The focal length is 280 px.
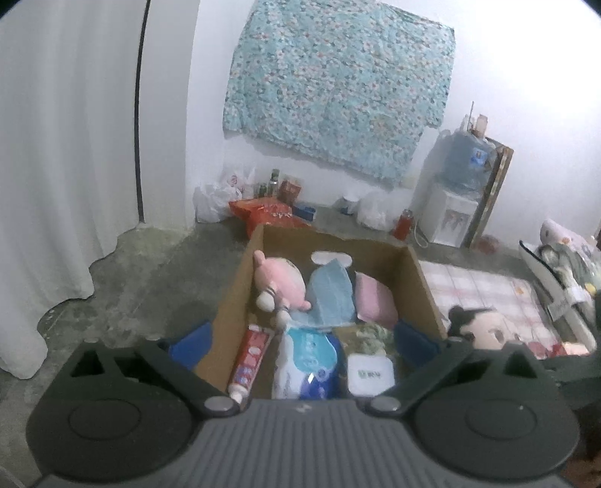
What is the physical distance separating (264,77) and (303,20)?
1.463 ft

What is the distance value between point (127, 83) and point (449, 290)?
1.652m

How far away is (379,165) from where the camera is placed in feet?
5.632

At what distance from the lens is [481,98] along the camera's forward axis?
1391 mm

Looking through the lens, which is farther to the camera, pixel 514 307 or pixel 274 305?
pixel 514 307

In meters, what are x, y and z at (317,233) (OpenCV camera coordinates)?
(0.030, -0.019, 0.510)

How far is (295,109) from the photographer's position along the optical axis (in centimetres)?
157.8

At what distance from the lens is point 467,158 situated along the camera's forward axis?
1435mm

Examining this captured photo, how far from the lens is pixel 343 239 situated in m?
0.512

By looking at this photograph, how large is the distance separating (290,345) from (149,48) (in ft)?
4.839

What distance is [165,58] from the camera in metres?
1.027

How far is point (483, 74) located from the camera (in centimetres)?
131.1

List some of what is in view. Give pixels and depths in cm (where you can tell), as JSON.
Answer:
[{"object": "wipes pack", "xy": [310, 361], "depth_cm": 34.1}, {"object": "pink cloth", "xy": [374, 300], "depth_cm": 46.3}, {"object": "water dispenser", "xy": [452, 209]}, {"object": "pink plush", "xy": [280, 281], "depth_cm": 43.2}, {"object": "blue cloth", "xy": [331, 293], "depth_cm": 47.1}, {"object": "black-haired doll", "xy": [482, 327], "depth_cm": 34.7}]

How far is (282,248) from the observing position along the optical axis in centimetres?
52.5

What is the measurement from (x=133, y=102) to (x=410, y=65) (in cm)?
161.8

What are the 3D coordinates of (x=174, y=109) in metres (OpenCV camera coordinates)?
(-0.593, -0.640, 1.131)

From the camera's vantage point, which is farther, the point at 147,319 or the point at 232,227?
the point at 232,227

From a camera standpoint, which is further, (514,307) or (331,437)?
(514,307)
